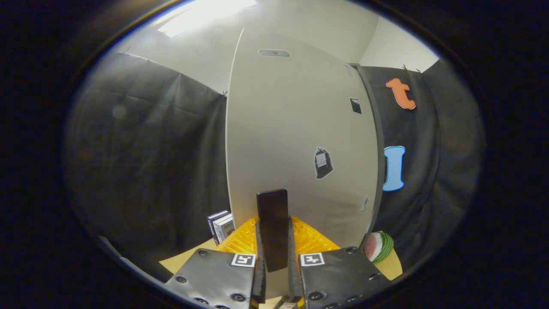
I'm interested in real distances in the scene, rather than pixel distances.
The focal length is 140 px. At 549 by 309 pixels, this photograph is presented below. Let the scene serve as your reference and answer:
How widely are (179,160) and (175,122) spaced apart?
27.1cm

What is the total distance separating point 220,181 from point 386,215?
3.830ft

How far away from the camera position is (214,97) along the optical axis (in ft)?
3.099

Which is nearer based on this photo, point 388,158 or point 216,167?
point 388,158

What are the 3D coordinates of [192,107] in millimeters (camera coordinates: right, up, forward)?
(-588, 415, 764)

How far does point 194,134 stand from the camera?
79.5cm

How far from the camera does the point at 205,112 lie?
0.869 m

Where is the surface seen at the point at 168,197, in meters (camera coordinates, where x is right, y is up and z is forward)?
(-0.621, -0.242, 0.585)

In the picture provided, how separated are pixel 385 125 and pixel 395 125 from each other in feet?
0.202

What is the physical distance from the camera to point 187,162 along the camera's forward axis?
73.3cm

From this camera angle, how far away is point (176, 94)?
630 mm

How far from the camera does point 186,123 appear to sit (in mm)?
733

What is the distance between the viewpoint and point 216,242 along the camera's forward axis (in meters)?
0.640

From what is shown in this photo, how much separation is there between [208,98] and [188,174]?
0.671m

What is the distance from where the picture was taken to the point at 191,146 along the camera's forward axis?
774 millimetres

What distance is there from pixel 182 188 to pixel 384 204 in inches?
47.40

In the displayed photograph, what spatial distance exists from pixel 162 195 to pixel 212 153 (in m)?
0.492

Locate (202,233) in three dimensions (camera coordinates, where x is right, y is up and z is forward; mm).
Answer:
(-509, -562, 720)

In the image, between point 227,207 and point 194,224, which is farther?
point 227,207

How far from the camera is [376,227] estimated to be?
650mm
